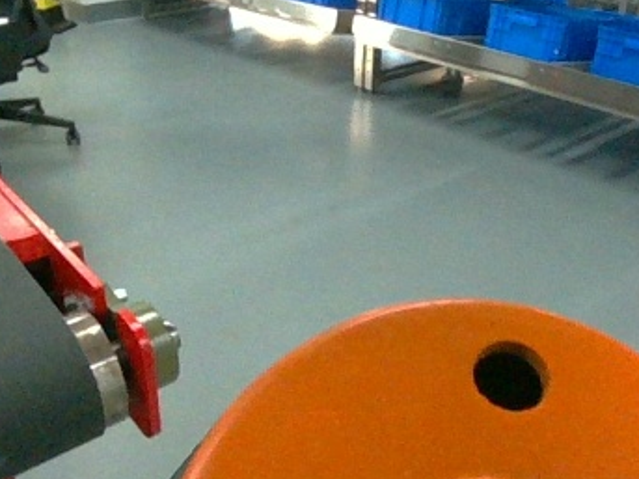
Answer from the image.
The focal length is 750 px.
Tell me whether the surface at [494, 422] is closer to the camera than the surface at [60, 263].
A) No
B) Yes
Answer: B)
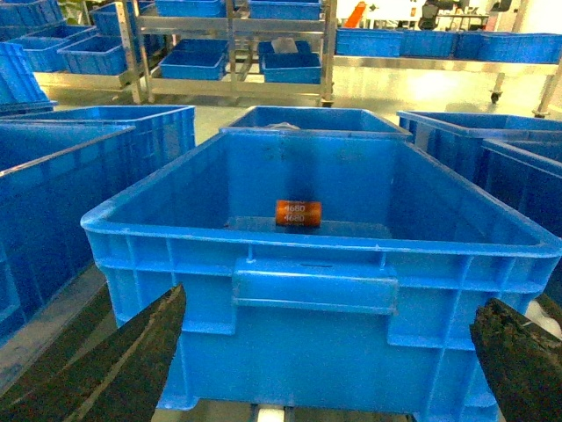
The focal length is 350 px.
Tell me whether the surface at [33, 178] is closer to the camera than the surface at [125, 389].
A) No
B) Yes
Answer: A)
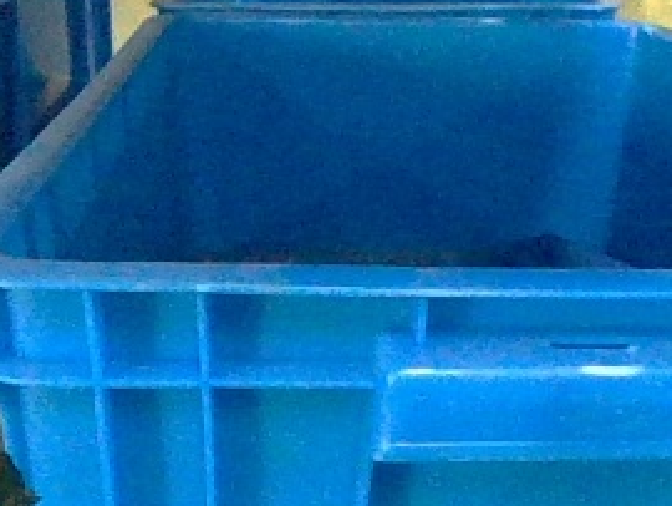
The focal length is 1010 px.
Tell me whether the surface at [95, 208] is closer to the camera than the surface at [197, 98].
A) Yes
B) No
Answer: A)
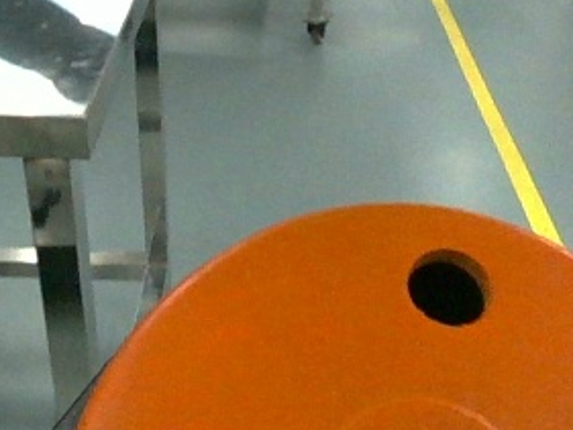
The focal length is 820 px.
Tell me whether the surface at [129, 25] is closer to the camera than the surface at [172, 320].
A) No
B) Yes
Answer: A)
